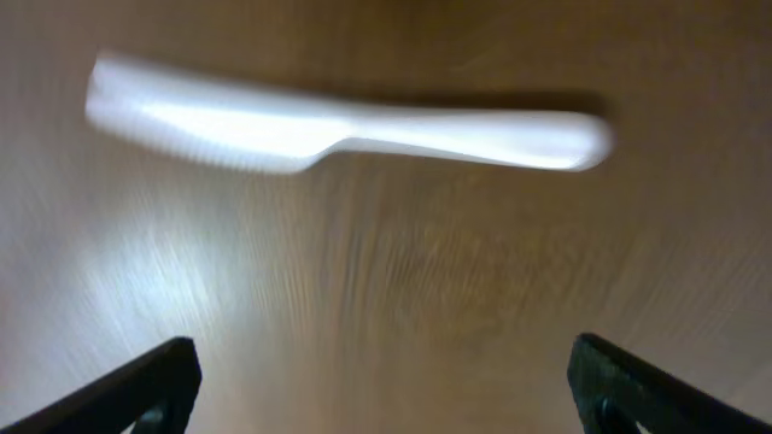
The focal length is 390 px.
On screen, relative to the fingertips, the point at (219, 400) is lower.
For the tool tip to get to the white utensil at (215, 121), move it 58 mm to the left, 43 mm up and 62 mm forward.
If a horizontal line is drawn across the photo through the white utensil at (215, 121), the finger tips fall below it.
